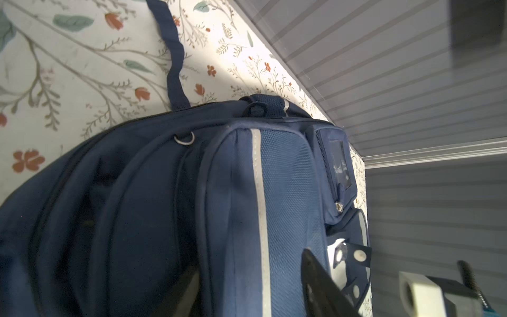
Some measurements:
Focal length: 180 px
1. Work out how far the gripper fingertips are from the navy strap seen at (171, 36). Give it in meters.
Roughly 0.260 meters.
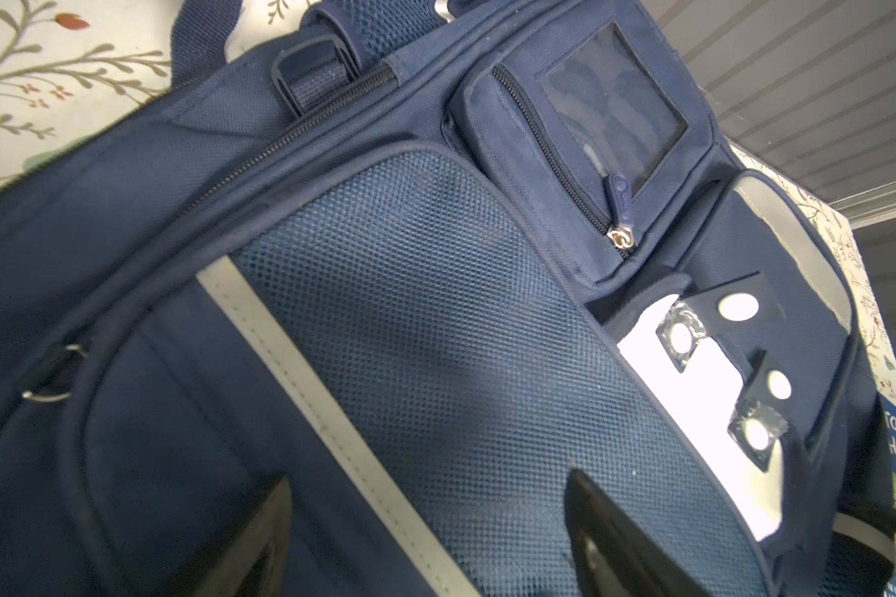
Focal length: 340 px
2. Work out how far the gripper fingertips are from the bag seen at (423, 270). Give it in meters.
Roughly 0.062 meters.
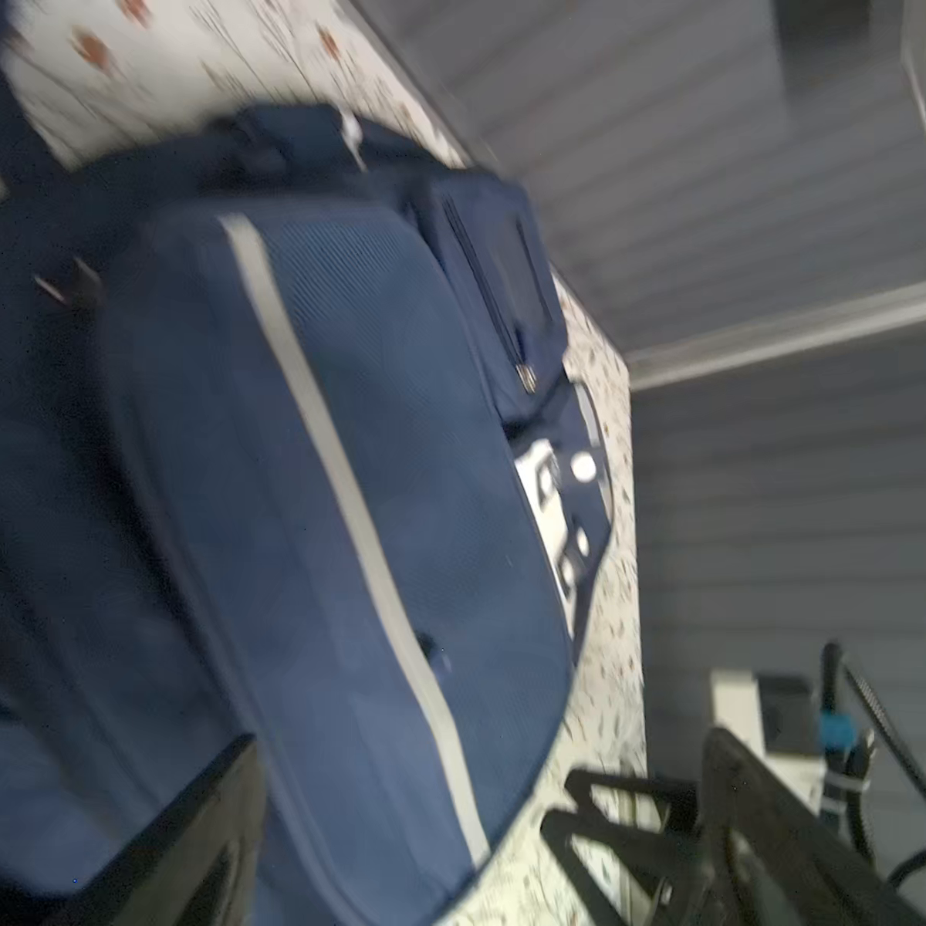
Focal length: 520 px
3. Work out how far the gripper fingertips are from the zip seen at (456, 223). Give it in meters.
Roughly 0.255 meters.
